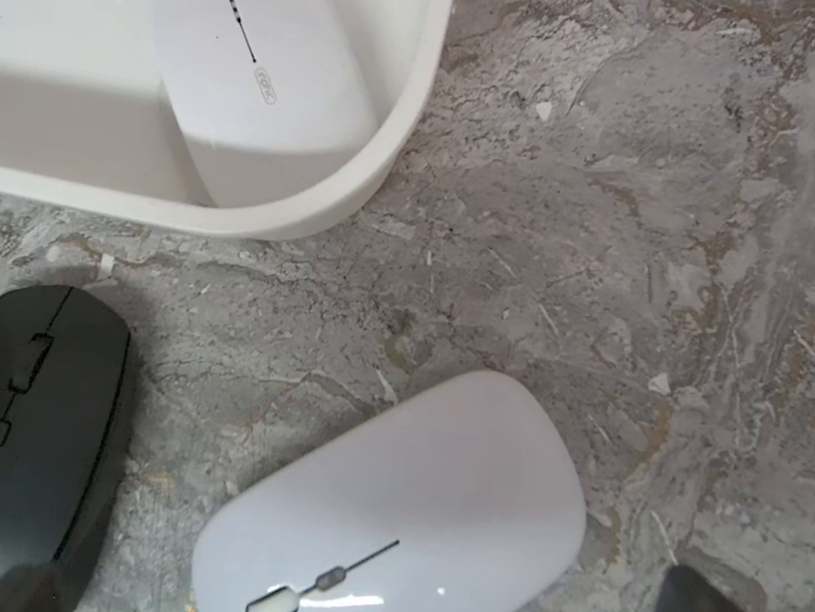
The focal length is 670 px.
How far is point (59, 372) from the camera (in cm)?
19.9
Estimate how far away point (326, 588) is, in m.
0.18
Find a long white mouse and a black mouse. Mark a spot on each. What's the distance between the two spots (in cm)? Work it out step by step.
Long white mouse: pixel (266, 88), depth: about 20.1 cm
Black mouse: pixel (13, 469), depth: about 18.7 cm
Difference in the image plane: about 12.3 cm
Depth difference = 20.1 - 18.7 = 1.4 cm
Total distance = sqrt(difference in the image plane^2 + depth difference^2) = sqrt(12.3^2 + 1.4^2) = 12.4 cm
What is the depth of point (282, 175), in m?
0.20
